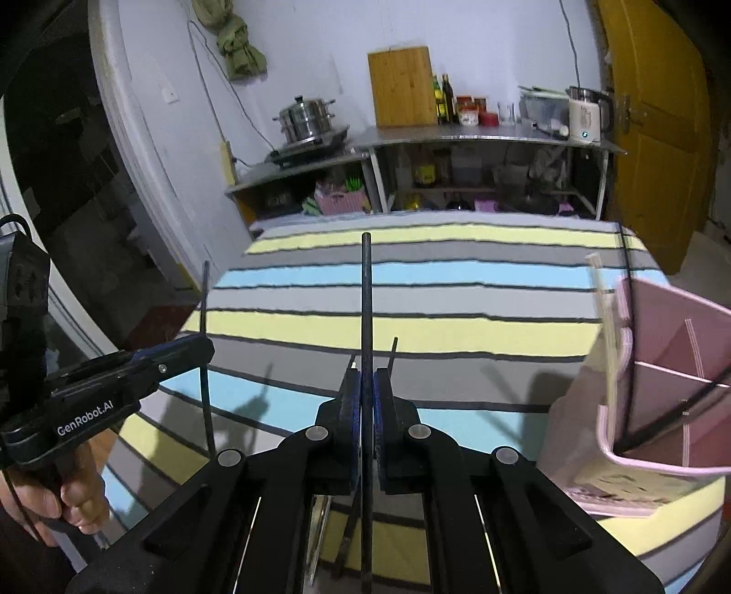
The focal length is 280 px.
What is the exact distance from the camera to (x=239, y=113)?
1.15 m

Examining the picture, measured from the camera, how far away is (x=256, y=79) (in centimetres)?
114.1

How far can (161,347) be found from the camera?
134 mm

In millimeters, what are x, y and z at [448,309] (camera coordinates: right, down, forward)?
(94, 3, 301)

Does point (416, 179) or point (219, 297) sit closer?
point (219, 297)

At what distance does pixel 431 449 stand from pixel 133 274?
3565 millimetres

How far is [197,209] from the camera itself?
1062mm

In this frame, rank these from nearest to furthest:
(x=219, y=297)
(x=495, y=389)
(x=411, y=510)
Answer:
1. (x=411, y=510)
2. (x=495, y=389)
3. (x=219, y=297)

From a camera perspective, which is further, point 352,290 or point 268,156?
point 268,156

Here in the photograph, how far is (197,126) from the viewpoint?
92.4 cm

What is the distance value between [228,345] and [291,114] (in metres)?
1.16

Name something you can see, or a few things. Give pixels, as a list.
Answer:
- pink divided utensil holder [663, 389]

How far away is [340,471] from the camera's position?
0.217ft

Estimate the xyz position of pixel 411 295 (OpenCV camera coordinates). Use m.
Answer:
(0.057, -0.012, 0.330)

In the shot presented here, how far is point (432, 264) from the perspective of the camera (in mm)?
364

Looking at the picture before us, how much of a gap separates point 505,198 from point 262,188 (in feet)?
4.00

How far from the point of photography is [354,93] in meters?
1.17

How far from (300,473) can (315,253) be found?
0.42 m
